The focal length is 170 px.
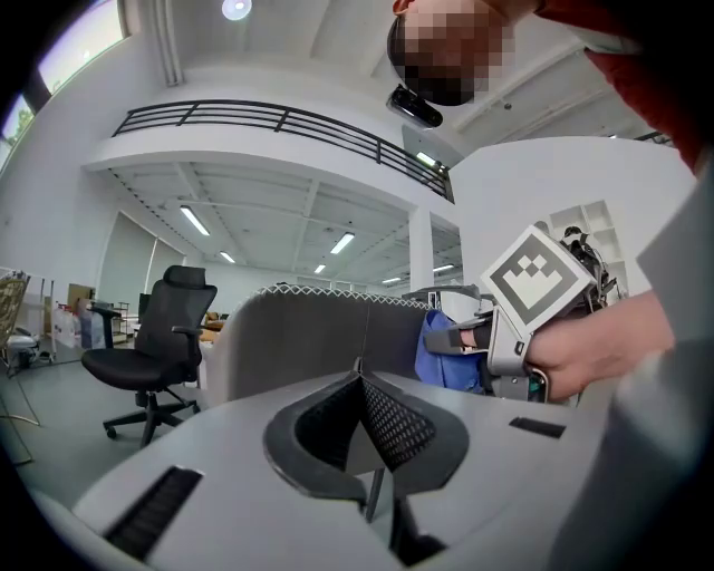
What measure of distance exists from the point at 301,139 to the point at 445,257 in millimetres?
4405

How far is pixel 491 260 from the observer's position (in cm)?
210.7

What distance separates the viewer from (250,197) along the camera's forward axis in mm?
2389

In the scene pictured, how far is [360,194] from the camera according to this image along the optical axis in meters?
2.452

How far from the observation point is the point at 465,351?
15.0cm

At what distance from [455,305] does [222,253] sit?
5780mm

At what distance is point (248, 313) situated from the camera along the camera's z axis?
0.152 m

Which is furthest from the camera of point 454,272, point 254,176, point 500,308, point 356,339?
point 454,272

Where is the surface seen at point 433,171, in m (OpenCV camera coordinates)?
(1.513, -2.318, 2.826)

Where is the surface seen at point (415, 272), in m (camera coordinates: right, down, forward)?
(0.791, -0.191, 2.237)

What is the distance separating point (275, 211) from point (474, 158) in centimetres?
373.5

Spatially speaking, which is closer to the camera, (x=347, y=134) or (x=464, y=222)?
(x=347, y=134)

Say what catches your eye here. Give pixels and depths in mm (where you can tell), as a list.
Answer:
- cloth [451, 373]: 175 mm
- black office chair [152, 351]

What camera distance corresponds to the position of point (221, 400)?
160 millimetres

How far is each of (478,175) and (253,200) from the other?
3.905 metres

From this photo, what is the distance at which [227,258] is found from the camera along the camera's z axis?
14.874 feet

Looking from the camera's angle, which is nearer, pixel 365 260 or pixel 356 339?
pixel 356 339

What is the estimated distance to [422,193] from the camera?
7.513 ft
